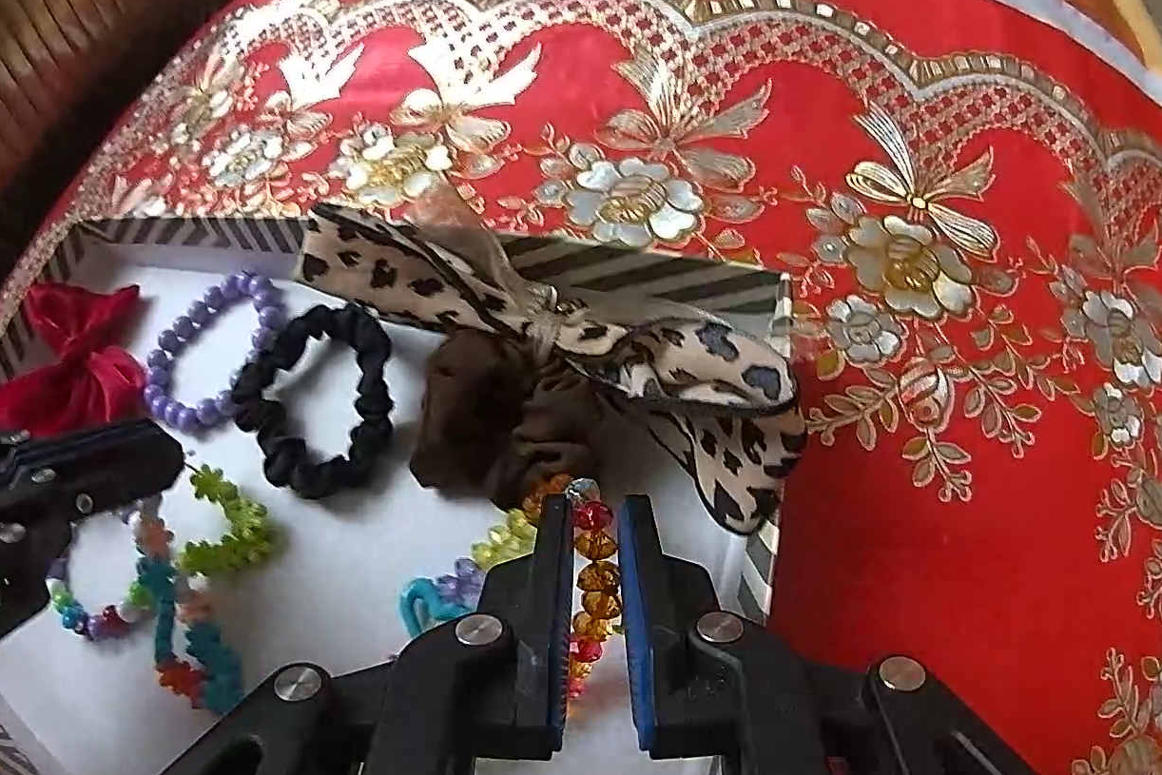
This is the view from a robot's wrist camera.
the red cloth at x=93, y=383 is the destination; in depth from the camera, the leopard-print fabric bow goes farther
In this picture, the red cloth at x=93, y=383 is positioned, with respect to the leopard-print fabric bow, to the left.
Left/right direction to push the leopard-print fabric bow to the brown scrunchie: left.
